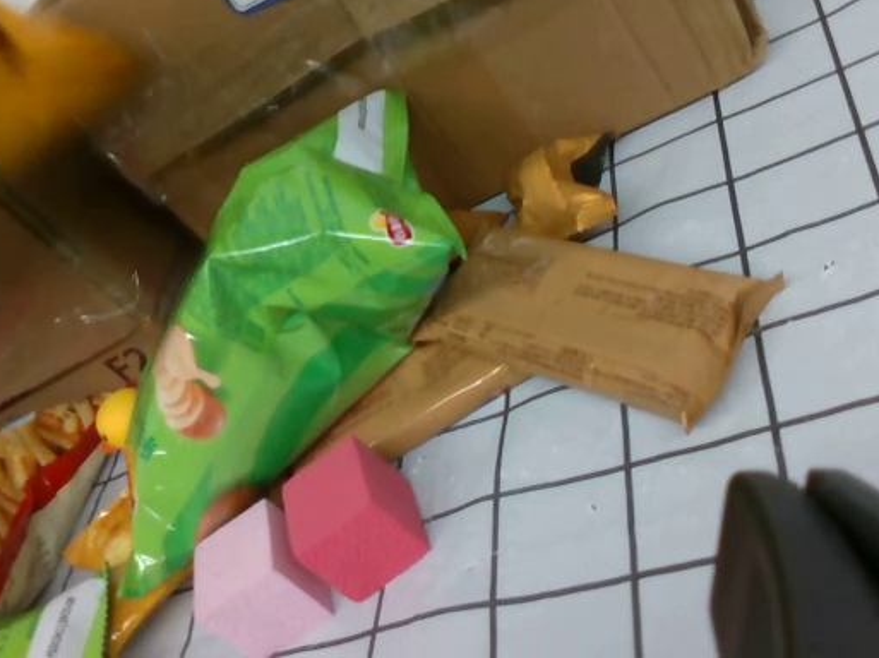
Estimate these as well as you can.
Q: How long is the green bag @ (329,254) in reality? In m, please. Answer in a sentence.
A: At its longest, the green bag @ (329,254) measures roughly 0.21 m.
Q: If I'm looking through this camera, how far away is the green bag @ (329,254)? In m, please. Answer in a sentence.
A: The green bag @ (329,254) is at a depth of 0.35 m.
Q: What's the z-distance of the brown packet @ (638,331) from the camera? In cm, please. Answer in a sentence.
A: From where the picture was taken, the brown packet @ (638,331) is about 35 cm away.
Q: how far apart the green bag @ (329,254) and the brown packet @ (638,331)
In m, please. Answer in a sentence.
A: Measured point to point, the green bag @ (329,254) and the brown packet @ (638,331) are 0.11 m apart.
